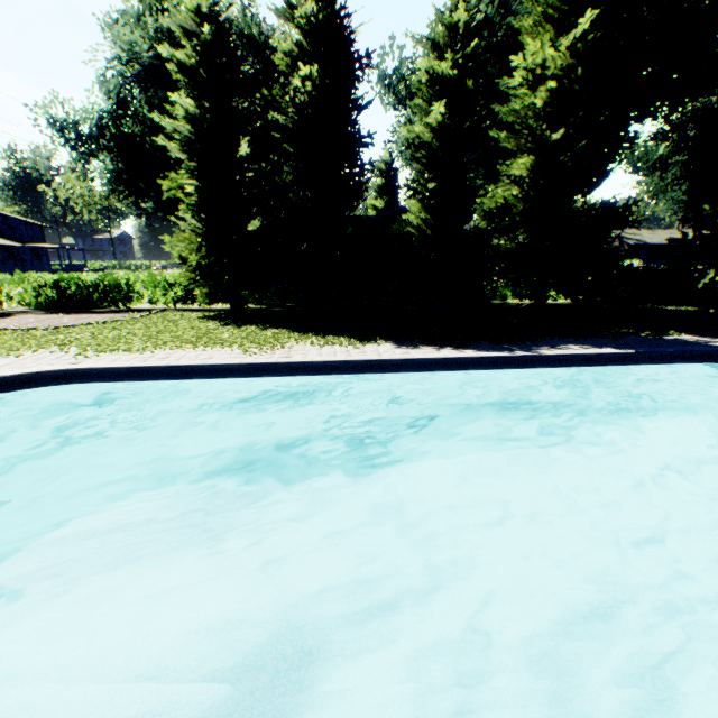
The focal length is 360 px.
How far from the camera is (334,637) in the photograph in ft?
16.0

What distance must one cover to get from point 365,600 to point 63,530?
639 cm

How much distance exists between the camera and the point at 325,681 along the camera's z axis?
4.39 m

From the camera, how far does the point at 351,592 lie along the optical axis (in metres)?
5.53

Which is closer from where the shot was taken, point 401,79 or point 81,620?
point 81,620

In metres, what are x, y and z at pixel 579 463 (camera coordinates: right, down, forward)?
(5.17, 2.46, 8.42)

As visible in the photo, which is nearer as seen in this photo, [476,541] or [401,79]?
[476,541]

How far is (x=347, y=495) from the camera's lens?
782 centimetres

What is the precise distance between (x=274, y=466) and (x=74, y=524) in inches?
164

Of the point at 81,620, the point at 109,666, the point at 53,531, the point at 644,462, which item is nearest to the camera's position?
the point at 109,666

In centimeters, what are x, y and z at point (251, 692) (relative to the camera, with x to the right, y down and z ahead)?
(-129, 401, 432)

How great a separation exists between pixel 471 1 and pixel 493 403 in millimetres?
24911

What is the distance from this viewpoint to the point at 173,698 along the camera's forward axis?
4309 millimetres

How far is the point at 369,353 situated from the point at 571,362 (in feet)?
17.2

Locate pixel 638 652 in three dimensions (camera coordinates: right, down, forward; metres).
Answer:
(3.50, 3.67, 4.49)

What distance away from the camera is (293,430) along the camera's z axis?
9.09m

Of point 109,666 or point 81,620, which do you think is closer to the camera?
point 109,666

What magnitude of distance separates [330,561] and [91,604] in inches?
148

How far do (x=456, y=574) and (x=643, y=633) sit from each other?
241cm

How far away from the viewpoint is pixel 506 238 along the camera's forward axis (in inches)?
715

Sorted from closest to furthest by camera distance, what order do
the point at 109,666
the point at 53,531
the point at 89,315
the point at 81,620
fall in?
1. the point at 109,666
2. the point at 81,620
3. the point at 53,531
4. the point at 89,315

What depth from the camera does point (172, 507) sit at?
25.5ft

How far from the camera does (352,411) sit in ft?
29.9
